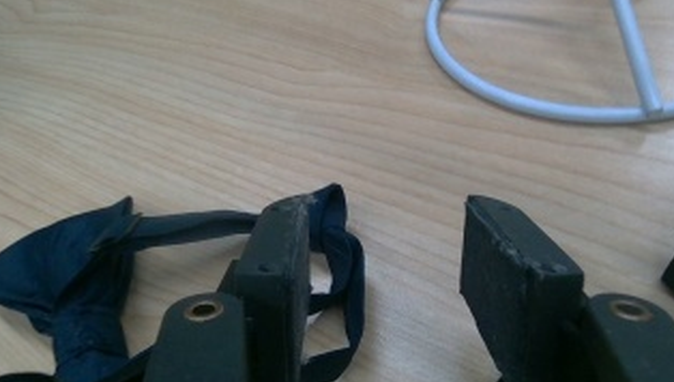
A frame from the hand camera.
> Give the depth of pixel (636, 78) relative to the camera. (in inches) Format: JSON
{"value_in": 6}
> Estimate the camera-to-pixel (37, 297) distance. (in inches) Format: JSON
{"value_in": 6}
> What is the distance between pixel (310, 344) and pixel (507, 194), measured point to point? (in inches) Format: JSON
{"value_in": 3}
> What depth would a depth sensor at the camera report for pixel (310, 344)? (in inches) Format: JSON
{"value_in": 5}
